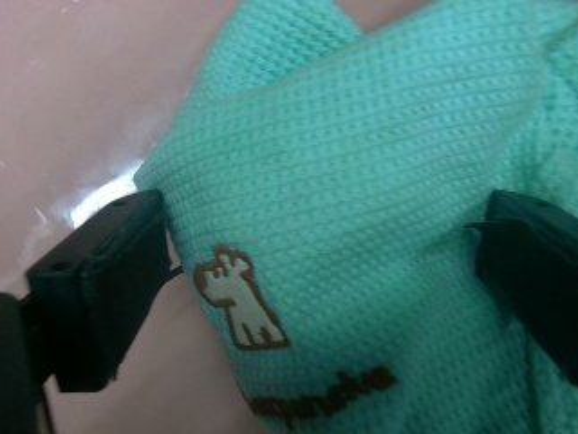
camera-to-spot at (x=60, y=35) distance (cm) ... 12.0
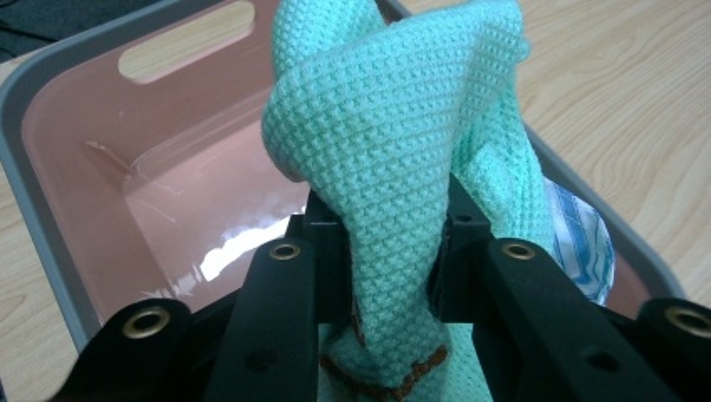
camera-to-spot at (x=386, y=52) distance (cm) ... 7.7
